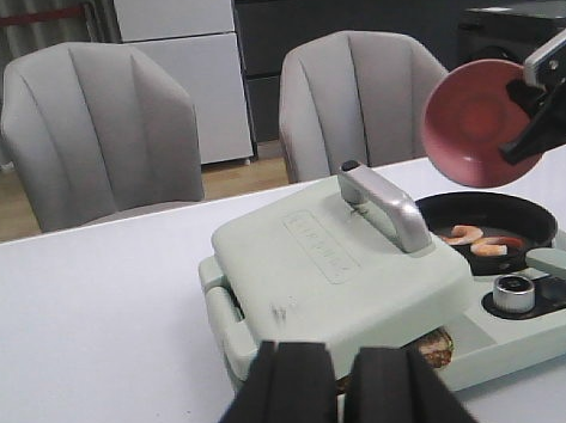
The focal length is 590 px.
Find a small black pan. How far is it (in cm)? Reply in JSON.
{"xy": [500, 215], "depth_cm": 66.0}
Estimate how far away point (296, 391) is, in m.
0.095
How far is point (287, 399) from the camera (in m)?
0.093
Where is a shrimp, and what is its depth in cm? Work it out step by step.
Location: (492, 245)
Edge pixels: (470, 246), (523, 246)
Size in the image = 523 - 470 = 53 px
Actual size: about 5.3 cm
Depth = focal length * actual size / size in the image = 590 * 5.3 / 53 = 59.0 cm
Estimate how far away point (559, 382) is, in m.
0.498
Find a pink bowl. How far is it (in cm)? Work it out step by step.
Location: (470, 115)
Edge pixels: (463, 66), (490, 187)
Size in the image = sqrt((490 - 463)^2 + (187 - 66)^2) = 124 px
Actual size: about 12.8 cm
Depth = focal length * actual size / size in the image = 590 * 12.8 / 124 = 60.9 cm
